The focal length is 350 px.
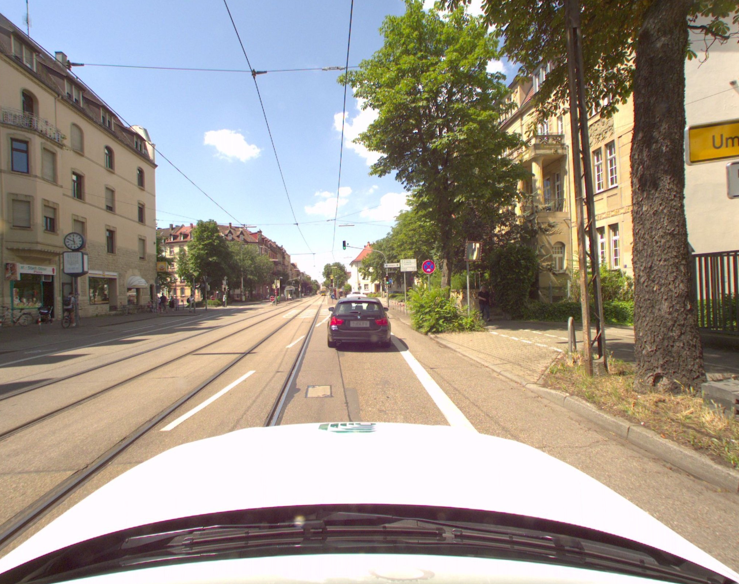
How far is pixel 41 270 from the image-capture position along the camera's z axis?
20339 mm

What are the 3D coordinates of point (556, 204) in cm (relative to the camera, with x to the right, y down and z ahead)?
(1140, -534, 2284)

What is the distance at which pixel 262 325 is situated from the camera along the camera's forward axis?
56.2 feet

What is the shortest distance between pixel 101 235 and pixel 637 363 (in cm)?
3348

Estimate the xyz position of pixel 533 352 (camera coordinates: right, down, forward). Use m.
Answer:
(3.82, 1.41, 8.71)

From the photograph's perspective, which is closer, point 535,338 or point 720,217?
point 535,338

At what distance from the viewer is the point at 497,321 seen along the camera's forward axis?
16.2m

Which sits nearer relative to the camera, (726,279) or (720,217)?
(726,279)

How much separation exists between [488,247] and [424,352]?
10150mm

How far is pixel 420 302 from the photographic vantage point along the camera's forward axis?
48.2 ft

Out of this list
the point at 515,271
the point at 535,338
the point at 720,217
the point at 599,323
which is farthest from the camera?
the point at 720,217

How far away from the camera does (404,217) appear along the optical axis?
42595 millimetres

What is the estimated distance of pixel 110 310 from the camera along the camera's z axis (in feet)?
90.4

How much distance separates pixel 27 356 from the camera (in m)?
9.77

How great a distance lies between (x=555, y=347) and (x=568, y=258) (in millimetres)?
14299

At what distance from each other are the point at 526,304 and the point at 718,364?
13.0 m

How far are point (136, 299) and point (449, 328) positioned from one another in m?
31.3

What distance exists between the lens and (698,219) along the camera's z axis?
17233mm

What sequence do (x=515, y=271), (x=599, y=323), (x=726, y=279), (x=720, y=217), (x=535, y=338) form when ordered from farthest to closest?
(x=720, y=217), (x=515, y=271), (x=535, y=338), (x=726, y=279), (x=599, y=323)

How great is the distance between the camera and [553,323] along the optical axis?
14425 millimetres

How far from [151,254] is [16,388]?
110 feet

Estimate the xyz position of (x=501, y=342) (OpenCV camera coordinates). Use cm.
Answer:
(372, 142, 1044)

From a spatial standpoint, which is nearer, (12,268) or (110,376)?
(110,376)
